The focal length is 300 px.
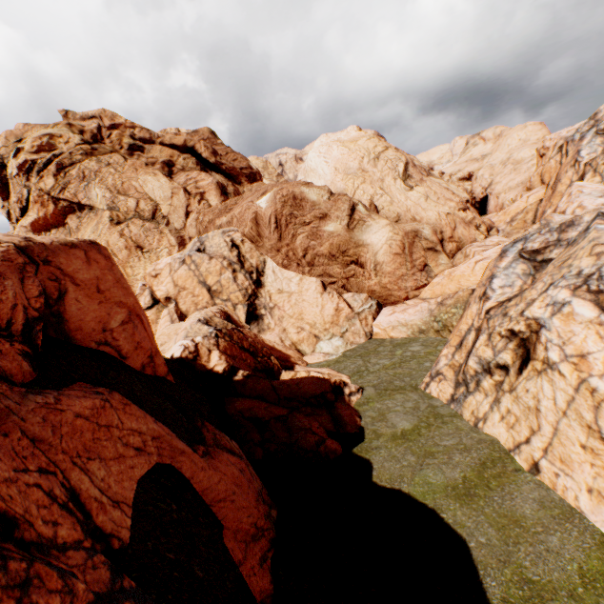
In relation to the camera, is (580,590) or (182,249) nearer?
(580,590)

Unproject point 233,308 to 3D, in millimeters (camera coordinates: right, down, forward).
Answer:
(-5633, 515, 25218)

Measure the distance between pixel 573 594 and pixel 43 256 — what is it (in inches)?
515

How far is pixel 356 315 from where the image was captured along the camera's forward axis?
82.2 ft

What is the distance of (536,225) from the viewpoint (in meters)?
14.2

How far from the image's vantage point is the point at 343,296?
27.1m

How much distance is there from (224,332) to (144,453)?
11230mm

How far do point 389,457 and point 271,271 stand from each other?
19.4m

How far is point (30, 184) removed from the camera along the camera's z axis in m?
31.6

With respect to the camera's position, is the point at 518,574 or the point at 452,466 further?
the point at 452,466

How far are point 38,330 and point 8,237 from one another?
2.54 m

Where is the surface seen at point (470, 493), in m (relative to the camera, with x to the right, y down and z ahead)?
(4.79, 5.44, 8.66)

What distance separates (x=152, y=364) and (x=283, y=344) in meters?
14.6

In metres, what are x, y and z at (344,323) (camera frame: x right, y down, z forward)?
(3.42, 1.73, 24.60)

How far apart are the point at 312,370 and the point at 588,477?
521 inches

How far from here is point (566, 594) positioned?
6.04 metres

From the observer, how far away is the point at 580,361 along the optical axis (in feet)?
26.4

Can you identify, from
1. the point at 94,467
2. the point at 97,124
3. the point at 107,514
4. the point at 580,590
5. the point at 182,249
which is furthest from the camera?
the point at 97,124

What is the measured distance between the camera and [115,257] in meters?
30.2

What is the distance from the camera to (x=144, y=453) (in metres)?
5.66

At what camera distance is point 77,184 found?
32.2 m

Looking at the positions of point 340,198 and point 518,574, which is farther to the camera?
point 340,198

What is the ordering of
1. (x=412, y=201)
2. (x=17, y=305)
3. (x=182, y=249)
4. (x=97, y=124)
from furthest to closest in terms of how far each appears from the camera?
(x=97, y=124)
(x=182, y=249)
(x=412, y=201)
(x=17, y=305)
